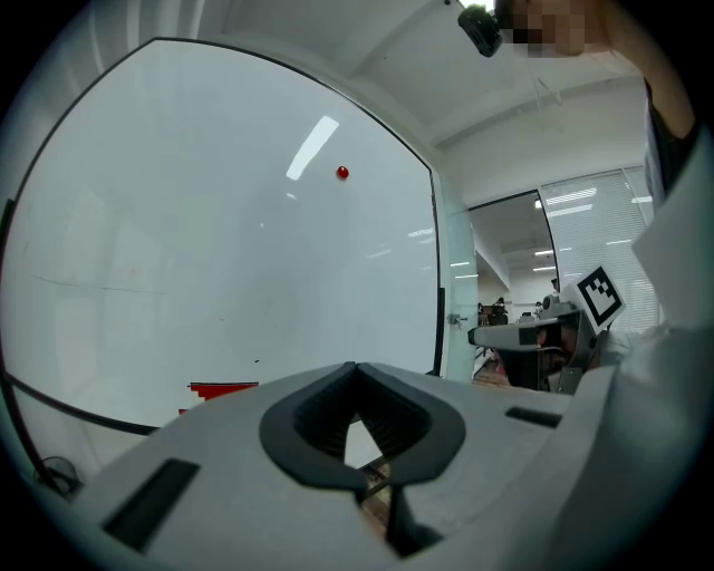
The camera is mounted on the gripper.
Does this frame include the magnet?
Yep.
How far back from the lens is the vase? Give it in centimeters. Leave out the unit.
Can't see any vase.
